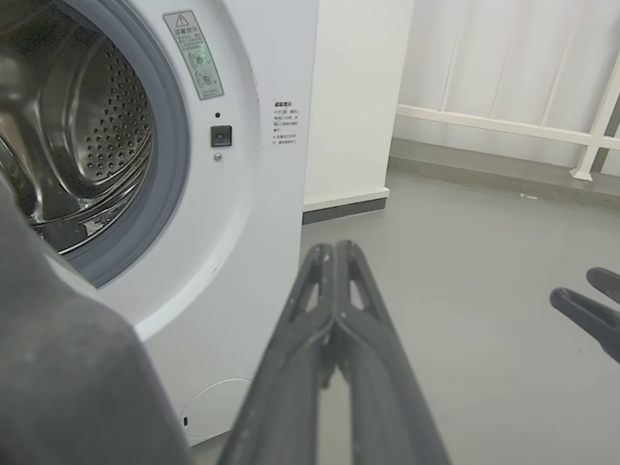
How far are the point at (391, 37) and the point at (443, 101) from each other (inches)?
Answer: Around 27.6 inches, point to point.
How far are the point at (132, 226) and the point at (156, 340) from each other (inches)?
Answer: Around 5.6 inches, point to point.
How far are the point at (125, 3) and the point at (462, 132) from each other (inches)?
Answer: Around 66.6 inches, point to point.
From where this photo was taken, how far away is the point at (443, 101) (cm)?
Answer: Approximately 181.4 centimetres.
